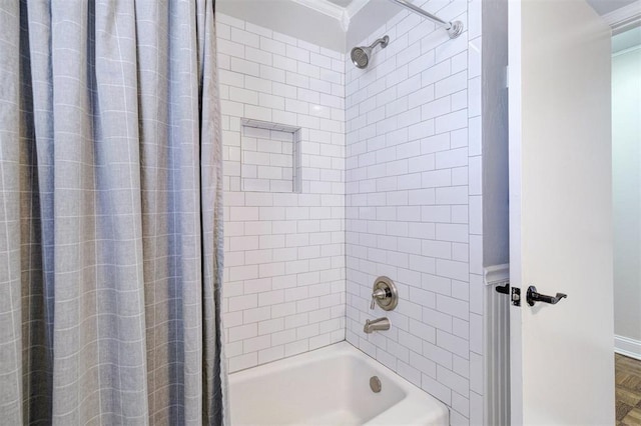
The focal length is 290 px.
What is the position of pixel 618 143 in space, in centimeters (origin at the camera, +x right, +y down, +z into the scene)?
(257, -60, 252)

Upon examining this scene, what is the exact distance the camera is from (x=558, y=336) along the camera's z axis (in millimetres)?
1106

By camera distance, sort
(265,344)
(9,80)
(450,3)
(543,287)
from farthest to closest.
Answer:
1. (265,344)
2. (450,3)
3. (543,287)
4. (9,80)

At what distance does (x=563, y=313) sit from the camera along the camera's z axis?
3.72 feet

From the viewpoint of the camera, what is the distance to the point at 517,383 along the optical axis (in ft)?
3.10

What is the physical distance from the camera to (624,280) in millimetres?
2492

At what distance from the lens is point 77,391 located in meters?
0.67

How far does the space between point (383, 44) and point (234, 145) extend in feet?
3.08

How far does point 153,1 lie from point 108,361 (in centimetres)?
96

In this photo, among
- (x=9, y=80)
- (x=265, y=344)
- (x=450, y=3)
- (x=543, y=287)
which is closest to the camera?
(x=9, y=80)

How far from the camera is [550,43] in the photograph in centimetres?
107

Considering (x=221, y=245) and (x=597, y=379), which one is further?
(x=597, y=379)

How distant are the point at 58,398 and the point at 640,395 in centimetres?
314

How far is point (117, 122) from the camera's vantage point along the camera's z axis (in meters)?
0.73

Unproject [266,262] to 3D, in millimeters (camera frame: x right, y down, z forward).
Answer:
(-300, 277, 1631)

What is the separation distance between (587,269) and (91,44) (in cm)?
196

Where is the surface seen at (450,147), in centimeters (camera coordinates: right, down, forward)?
(56, -28, 125)

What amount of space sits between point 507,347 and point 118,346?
4.59 ft

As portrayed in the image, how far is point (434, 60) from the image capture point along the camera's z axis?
4.30 ft

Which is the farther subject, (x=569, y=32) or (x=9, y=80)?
(x=569, y=32)

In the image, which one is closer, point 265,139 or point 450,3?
point 450,3

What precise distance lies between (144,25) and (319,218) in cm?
124

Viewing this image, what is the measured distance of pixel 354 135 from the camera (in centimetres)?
180
